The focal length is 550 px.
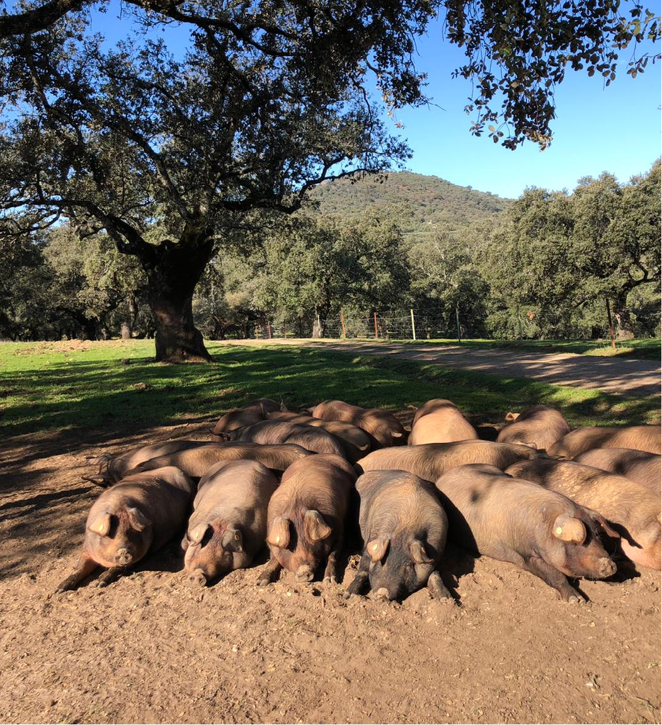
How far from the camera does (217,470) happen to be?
4996 mm

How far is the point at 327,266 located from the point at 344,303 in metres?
3.25

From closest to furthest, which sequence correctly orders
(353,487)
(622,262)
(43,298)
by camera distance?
(353,487)
(622,262)
(43,298)

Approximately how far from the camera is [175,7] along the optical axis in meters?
10.2

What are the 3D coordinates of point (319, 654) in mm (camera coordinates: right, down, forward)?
(-68, 1664, 3141)

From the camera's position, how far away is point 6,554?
4.68 meters

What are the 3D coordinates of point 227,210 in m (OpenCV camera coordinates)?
(-3.11, -4.57, 16.62)

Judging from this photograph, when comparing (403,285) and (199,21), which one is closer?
(199,21)

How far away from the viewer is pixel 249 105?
1193cm

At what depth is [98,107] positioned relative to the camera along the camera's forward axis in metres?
11.9

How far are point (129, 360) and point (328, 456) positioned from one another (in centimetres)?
1537

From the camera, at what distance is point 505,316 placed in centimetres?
4075

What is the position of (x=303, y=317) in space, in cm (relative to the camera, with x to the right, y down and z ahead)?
(-217, -358, 4412)

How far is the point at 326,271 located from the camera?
38.9 metres

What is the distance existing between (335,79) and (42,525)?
8828mm

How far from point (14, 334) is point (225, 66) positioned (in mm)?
45427

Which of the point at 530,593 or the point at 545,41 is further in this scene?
the point at 545,41

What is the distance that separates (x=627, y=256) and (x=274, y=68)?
69.8ft

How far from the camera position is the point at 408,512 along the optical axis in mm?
4047

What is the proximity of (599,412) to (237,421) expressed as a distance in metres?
5.70

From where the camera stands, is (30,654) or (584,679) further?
(30,654)

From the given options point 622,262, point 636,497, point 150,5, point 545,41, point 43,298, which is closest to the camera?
point 636,497

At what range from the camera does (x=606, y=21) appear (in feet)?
21.7
